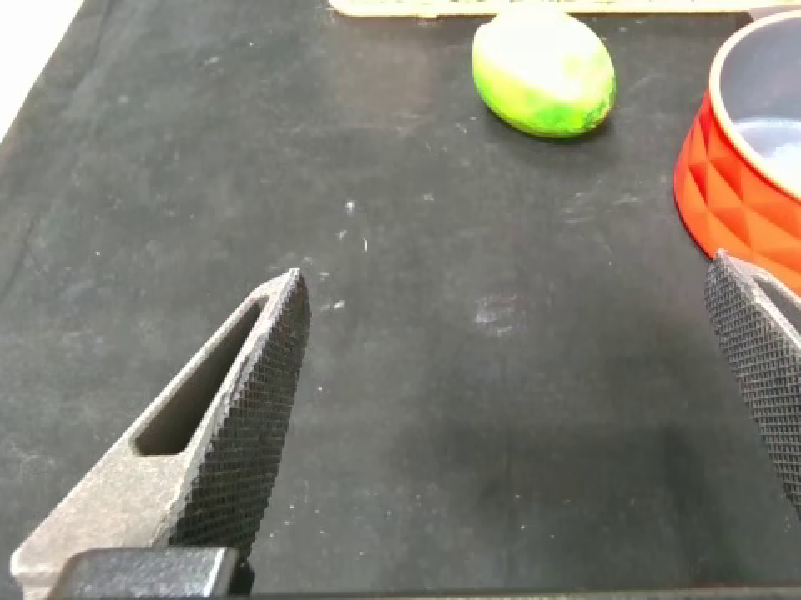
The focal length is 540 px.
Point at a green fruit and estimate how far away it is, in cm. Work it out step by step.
Location: (543, 59)
Endpoints: (473, 71), (613, 71)
Apparent size = 613 - 473 = 140 px
True size ≈ 7.5 cm
Distance from the camera = focal length × true size / apparent size = 540 × 7.5 / 140 = 28.9 cm
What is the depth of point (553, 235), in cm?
27.9
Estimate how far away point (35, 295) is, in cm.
25.9
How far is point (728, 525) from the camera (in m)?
0.206
